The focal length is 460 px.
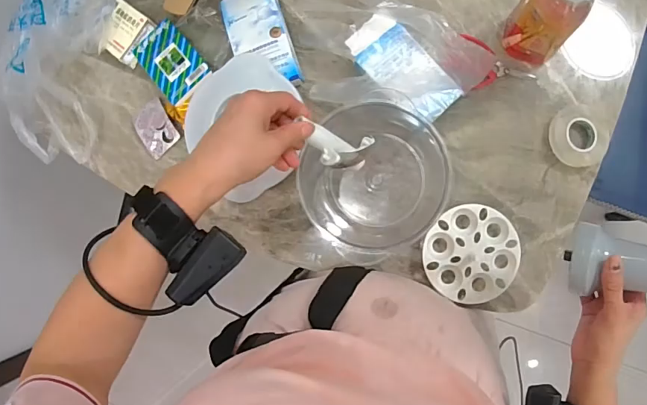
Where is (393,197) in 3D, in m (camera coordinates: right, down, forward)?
(0.086, -0.007, 0.563)

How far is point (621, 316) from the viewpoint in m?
0.339

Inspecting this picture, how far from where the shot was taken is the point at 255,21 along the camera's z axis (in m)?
0.546

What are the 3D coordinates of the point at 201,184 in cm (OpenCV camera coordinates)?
(-9.5, -1.5, 35.0)

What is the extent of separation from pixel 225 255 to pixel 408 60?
32.1 centimetres

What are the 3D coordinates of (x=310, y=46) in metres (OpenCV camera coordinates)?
(-0.020, -0.200, 0.564)

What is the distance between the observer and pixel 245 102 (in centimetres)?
36.5

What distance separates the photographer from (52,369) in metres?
0.299

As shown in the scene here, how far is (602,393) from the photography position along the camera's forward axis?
0.335 m

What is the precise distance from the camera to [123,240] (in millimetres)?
329

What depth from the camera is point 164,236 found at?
1.119 feet

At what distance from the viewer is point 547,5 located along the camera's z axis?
395 mm

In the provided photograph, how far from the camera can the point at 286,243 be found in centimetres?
57.6

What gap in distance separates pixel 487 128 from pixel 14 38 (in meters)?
0.633

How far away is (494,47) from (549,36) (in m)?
0.112
